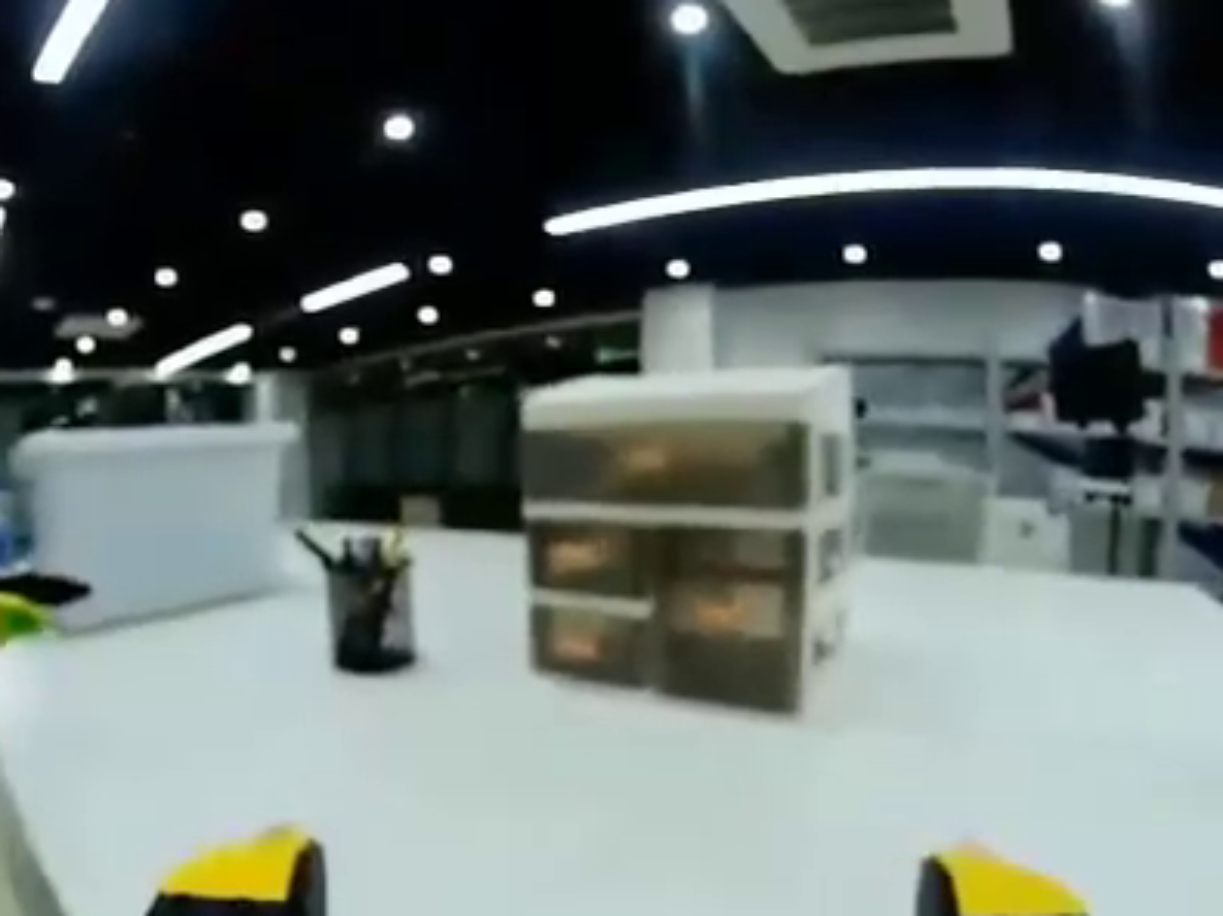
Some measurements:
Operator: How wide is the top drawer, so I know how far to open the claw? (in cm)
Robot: Roughly 5.4 centimetres.
